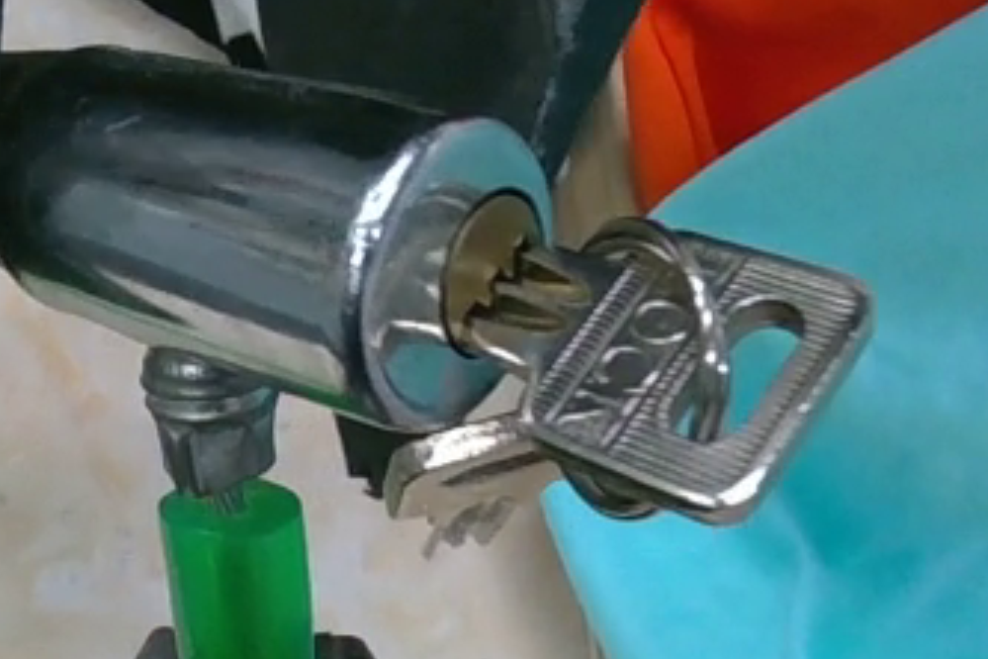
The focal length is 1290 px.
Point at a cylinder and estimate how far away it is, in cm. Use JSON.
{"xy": [226, 206], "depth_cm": 8.3}
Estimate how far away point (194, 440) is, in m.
0.105
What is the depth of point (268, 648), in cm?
11.2
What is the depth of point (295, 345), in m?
0.082
